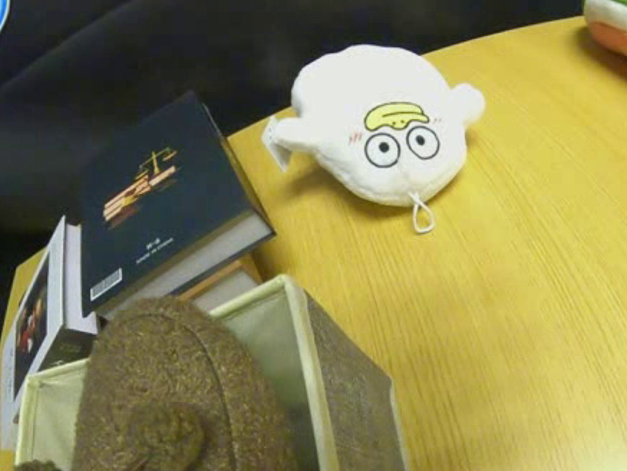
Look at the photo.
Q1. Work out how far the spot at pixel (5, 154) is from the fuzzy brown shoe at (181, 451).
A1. 27.6 inches

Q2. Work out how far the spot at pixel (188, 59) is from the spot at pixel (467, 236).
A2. 19.0 inches

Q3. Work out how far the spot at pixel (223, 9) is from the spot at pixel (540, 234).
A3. 20.4 inches

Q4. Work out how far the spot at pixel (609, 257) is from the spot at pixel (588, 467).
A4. 7.0 inches

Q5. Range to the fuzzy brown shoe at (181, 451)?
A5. 4.5 inches

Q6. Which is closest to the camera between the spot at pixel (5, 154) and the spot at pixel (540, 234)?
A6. the spot at pixel (540, 234)

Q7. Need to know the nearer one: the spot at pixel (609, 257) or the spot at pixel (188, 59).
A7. the spot at pixel (609, 257)

